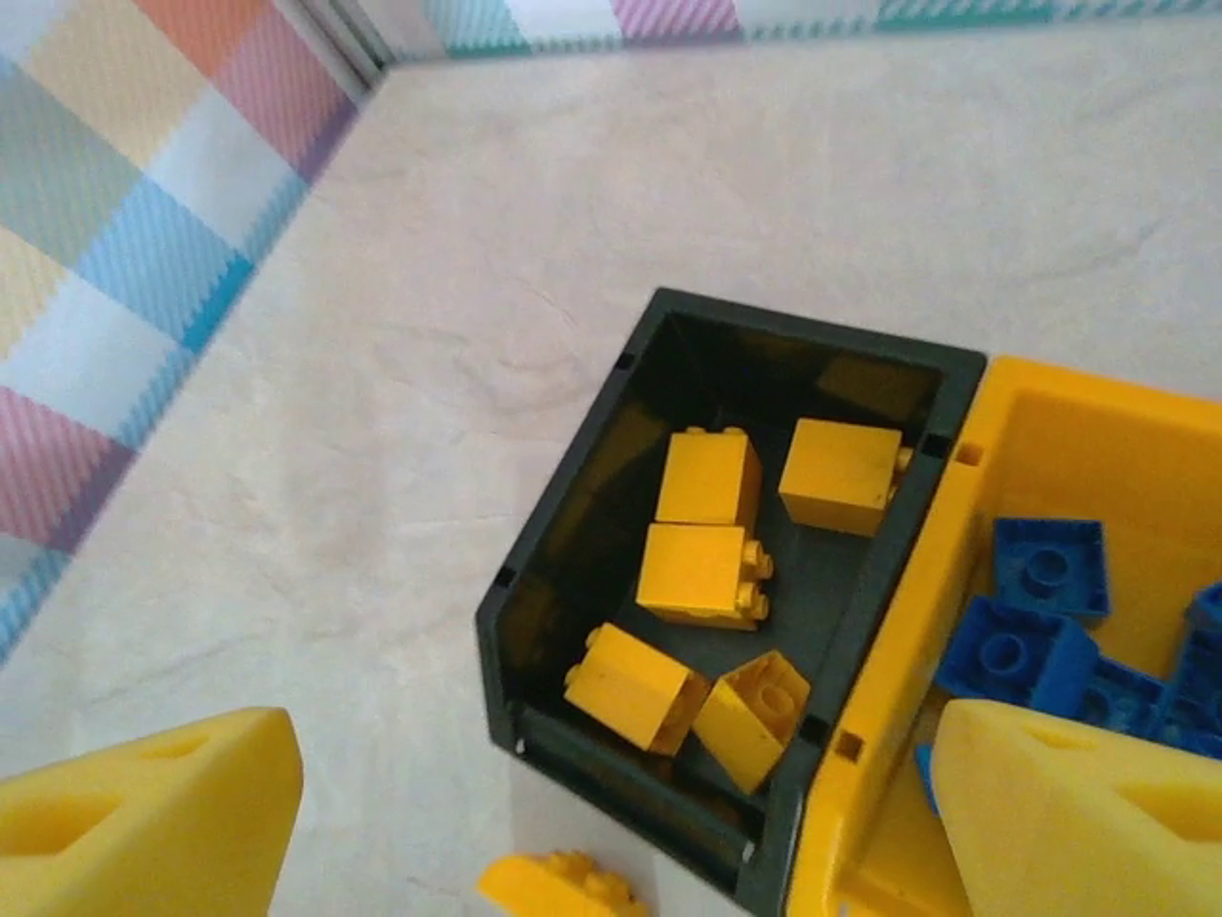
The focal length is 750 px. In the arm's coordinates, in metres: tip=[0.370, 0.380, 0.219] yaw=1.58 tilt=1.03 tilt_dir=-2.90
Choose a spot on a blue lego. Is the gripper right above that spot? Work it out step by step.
Blue lego: at (1051, 564)
Where the gripper would land: (791, 821)
Gap right in the image ~ 0.087 m
Gap up in the image ~ 0.076 m
Image right, in the arm's axes = (cos(yaw), sin(yaw)) = (cos(1.58), sin(1.58)) = (-0.009, 1.000)
Image up, in the arm's axes = (-sin(yaw), cos(yaw)) = (-1.000, -0.009)
Move = gap right * image right + gap up * image up = 0.087 * (-0.009, 1.000) + 0.076 * (-1.000, -0.009) = (-0.077, 0.086) m
Target = tip + move = (0.370, 0.380) + (-0.077, 0.086) = (0.293, 0.466) m
Distance to move = sqrt((-0.077)**2 + 0.086**2) = 0.115 m
Lined up (within 0.02 m)? 0.115 >= 0.02, so no
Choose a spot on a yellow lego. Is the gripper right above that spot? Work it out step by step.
Yellow lego: at (631, 686)
Where the gripper would land: (791, 821)
Gap right in the image ~ -0.058 m
Gap up in the image ~ 0.050 m
Image right, in the arm's axes = (cos(yaw), sin(yaw)) = (cos(1.58), sin(1.58)) = (-0.009, 1.000)
Image up, in the arm's axes = (-sin(yaw), cos(yaw)) = (-1.000, -0.009)
Move = gap right * image right + gap up * image up = -0.058 * (-0.009, 1.000) + 0.050 * (-1.000, -0.009) = (-0.049, -0.058) m
Target = tip + move = (0.370, 0.380) + (-0.049, -0.058) = (0.321, 0.322) m
Distance to move = sqrt((-0.049)**2 + (-0.058)**2) = 0.076 m
Lined up (within 0.02 m)? 0.076 >= 0.02, so no
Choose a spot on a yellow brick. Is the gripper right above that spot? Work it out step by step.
Yellow brick: at (701, 572)
Where the gripper would land: (791, 821)
Gap right in the image ~ -0.028 m
Gap up in the image ~ 0.087 m
Image right, in the arm's axes = (cos(yaw), sin(yaw)) = (cos(1.58), sin(1.58)) = (-0.009, 1.000)
Image up, in the arm's axes = (-sin(yaw), cos(yaw)) = (-1.000, -0.009)
Move = gap right * image right + gap up * image up = -0.028 * (-0.009, 1.000) + 0.087 * (-1.000, -0.009) = (-0.087, -0.029) m
Target = tip + move = (0.370, 0.380) + (-0.087, -0.029) = (0.283, 0.351) m
Distance to move = sqrt((-0.087)**2 + (-0.029)**2) = 0.092 m
Lined up (within 0.02 m)? 0.092 >= 0.02, so no
